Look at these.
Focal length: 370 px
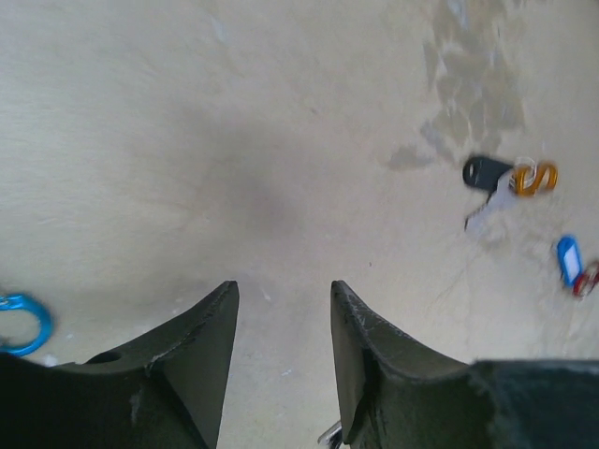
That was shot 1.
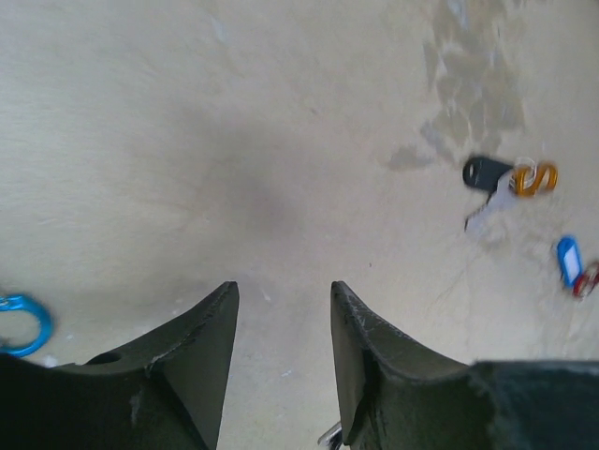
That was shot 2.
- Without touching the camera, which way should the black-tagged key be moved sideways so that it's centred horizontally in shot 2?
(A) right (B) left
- (B) left
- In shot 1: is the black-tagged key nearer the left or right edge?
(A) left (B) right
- (B) right
